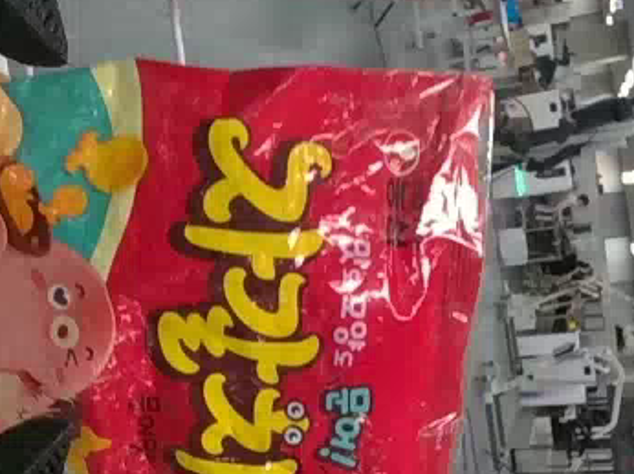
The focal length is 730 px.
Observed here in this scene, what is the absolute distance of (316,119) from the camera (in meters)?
0.251

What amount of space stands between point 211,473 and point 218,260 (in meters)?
0.077

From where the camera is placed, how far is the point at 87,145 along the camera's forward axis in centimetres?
24.8

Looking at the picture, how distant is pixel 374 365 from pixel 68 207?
0.376 ft

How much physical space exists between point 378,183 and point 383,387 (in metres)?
0.071

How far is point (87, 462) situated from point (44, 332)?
5.1 centimetres

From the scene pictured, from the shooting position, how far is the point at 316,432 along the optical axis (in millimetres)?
251

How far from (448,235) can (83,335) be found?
0.128 meters

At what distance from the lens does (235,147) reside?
0.800ft

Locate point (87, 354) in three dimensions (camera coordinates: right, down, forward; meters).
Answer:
(-0.075, 0.038, 0.239)

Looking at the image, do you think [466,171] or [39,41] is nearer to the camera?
[39,41]

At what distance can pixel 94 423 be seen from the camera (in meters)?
0.249

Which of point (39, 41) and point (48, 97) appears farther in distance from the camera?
point (48, 97)

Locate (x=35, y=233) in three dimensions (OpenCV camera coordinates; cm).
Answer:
(-9.1, -0.1, 23.9)

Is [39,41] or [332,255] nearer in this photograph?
[39,41]

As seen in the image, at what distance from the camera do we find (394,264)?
0.249 metres

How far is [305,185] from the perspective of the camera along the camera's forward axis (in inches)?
9.64

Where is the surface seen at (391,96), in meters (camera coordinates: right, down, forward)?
(0.027, -0.050, 0.257)

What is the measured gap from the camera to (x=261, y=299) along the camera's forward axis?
241 millimetres

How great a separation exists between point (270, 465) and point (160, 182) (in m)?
0.105

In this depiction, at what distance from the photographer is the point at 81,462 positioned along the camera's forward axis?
25.6 cm
